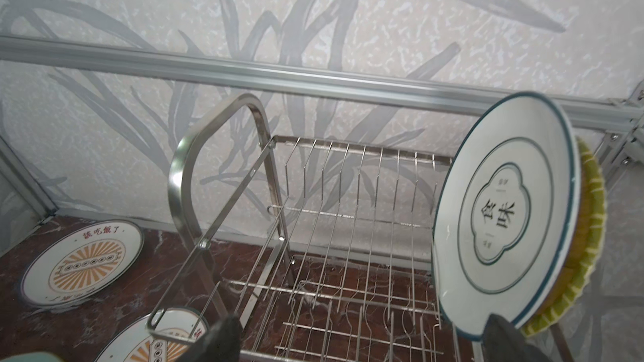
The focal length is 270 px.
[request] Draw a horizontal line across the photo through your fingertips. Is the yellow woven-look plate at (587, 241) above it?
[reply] Yes.
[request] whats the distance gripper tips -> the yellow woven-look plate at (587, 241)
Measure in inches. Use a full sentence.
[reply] The gap from the gripper tips to the yellow woven-look plate at (587, 241) is around 6.3 inches.
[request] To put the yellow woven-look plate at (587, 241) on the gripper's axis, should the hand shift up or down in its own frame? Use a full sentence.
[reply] In the gripper's frame, pointing straight at the yellow woven-look plate at (587, 241) requires the gripper to move down.
